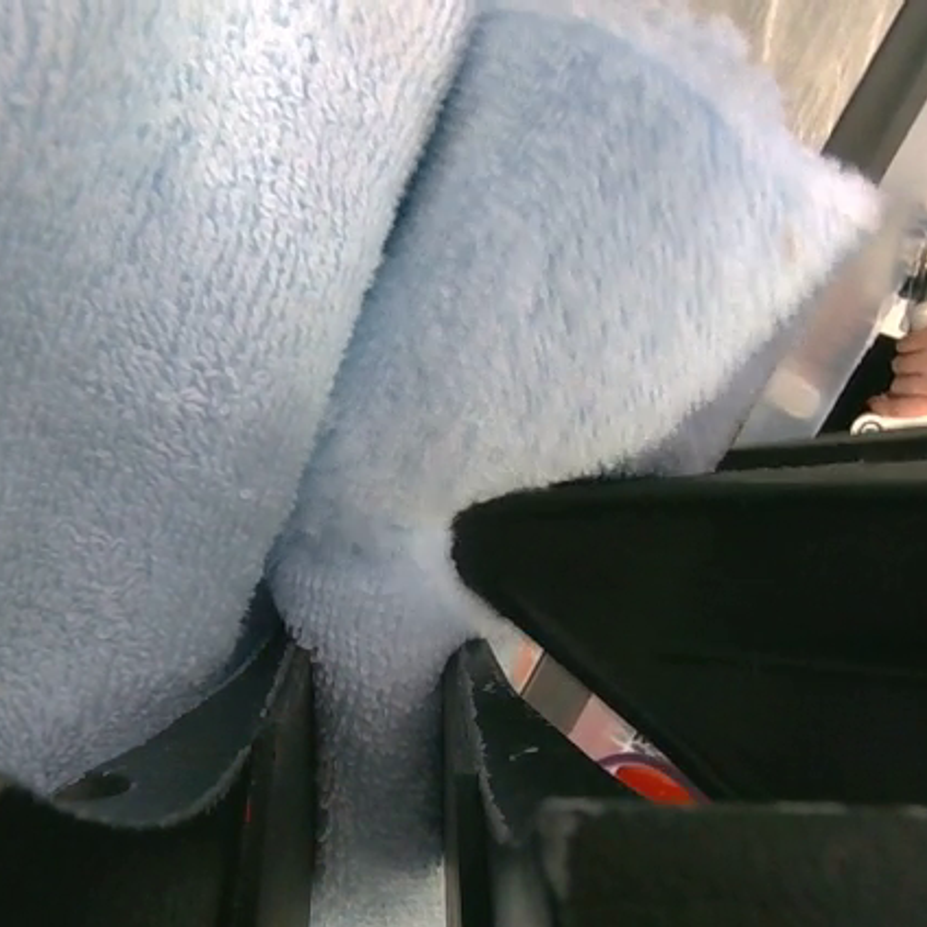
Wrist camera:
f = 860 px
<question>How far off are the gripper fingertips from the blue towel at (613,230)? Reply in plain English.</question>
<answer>The blue towel at (613,230) sits 7.5 cm from the gripper's fingertips.</answer>
